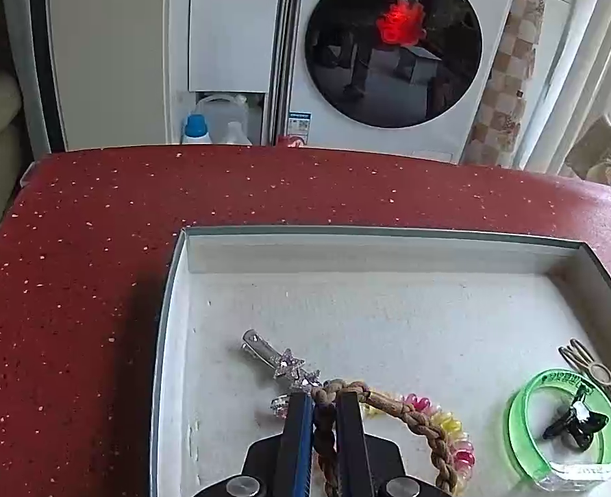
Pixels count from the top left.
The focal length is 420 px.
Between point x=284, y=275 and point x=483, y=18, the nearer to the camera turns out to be point x=284, y=275.
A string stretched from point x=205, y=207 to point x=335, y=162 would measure 130mm.
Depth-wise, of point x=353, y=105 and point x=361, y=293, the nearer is point x=361, y=293.
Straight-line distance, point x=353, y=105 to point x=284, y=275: 1006mm.
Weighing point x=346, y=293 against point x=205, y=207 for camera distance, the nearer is point x=346, y=293.
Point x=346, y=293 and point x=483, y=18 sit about 1104mm from each other.
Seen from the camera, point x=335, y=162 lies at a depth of 378mm.
